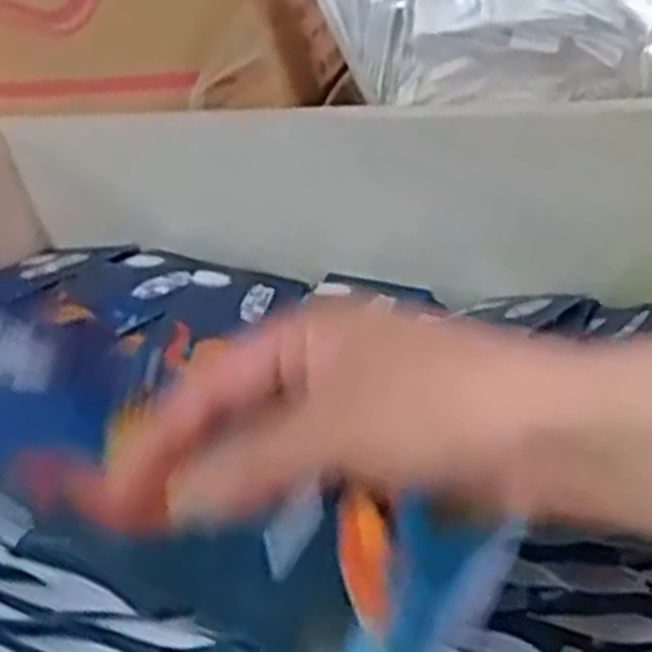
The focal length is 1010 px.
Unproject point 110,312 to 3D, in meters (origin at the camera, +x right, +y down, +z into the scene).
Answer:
(-0.129, -0.010, 0.640)

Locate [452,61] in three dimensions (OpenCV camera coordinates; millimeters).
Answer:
(77, -163, 609)

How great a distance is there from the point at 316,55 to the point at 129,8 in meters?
0.133

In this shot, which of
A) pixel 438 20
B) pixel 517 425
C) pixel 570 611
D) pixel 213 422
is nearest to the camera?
pixel 517 425

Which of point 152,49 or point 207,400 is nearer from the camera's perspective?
point 207,400

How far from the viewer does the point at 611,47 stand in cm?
57.2

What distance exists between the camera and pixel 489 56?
1.965 ft

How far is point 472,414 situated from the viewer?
0.302 metres

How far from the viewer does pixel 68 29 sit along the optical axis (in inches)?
27.86

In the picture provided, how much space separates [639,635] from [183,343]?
305 mm

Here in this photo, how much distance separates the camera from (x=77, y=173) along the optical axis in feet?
2.341

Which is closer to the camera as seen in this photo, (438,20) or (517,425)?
(517,425)

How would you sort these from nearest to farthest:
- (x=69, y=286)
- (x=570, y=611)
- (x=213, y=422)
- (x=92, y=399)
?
(x=213, y=422), (x=92, y=399), (x=570, y=611), (x=69, y=286)

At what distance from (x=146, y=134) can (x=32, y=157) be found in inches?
3.29

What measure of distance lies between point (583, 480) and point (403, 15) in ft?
1.267

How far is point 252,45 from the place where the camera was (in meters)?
0.673

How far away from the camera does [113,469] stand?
345 millimetres

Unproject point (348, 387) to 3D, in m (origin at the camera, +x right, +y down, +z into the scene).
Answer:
(0.007, 0.018, 0.313)

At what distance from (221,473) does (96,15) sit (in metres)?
0.468

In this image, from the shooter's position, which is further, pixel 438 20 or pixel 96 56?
pixel 96 56

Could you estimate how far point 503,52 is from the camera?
0.592m

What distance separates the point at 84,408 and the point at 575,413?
6.81 inches

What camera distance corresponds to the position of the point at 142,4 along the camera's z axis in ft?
2.230
